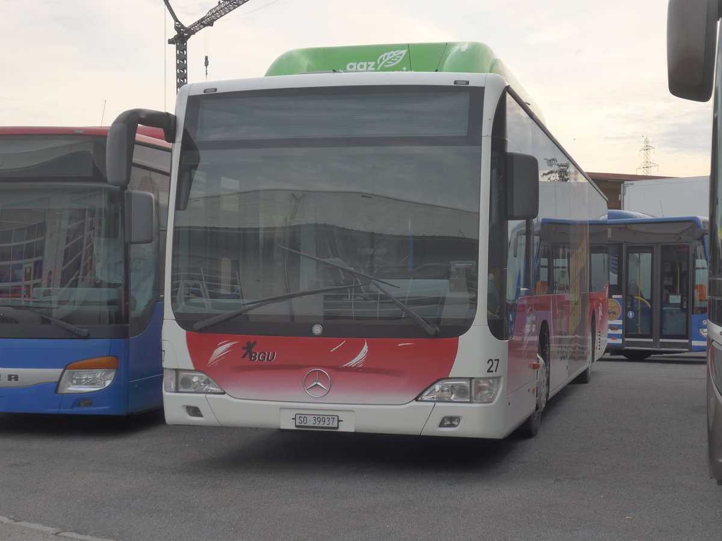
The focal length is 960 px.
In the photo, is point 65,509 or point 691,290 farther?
point 691,290

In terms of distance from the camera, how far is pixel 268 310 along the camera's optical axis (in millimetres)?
6941

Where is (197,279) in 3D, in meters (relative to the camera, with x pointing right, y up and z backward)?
(-1.20, -0.06, -7.11)

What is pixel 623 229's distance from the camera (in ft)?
65.8

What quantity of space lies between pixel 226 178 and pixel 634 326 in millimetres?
14731

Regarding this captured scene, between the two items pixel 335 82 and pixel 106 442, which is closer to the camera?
pixel 335 82

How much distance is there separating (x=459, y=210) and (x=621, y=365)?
13361 mm

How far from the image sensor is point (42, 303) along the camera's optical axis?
8.70m

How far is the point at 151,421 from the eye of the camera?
10.0m

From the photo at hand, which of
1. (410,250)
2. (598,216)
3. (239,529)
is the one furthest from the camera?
(598,216)

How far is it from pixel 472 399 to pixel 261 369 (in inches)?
60.3

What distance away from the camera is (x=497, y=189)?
22.6ft

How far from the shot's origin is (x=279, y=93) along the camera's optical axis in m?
7.20

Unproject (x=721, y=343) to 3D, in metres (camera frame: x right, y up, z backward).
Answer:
(1.73, -0.35, -4.63)

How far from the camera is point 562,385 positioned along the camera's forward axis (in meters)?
10.8

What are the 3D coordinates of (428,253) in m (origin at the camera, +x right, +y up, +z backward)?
(0.47, 0.12, -6.75)

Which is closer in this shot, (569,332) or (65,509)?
(65,509)

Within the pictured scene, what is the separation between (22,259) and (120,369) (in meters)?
1.35

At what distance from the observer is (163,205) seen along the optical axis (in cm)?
976

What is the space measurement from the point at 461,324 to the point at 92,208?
389 cm

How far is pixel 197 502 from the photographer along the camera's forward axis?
6.21 m

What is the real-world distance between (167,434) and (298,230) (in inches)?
127

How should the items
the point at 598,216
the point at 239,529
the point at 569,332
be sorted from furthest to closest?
the point at 598,216 > the point at 569,332 > the point at 239,529
